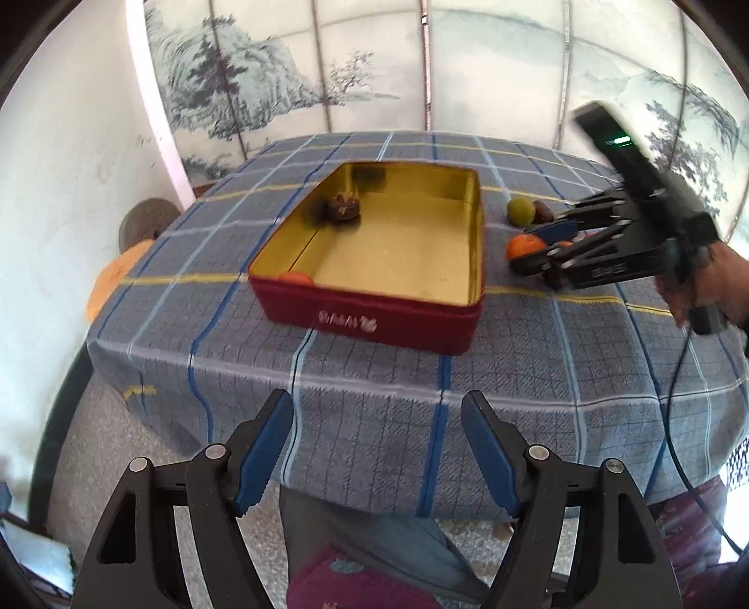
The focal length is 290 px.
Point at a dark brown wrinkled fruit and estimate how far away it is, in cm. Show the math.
Position in the image: (344, 208)
Opposite edges: (326, 207), (359, 207)
Size in pixels = 359 − 326 = 33 px
True size ≈ 3.9 cm
Distance = focal length × true size ÷ size in pixels = 290 × 3.9 ÷ 33 = 34.3 cm
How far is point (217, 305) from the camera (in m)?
0.258
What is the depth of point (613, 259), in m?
0.131
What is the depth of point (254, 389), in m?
0.199
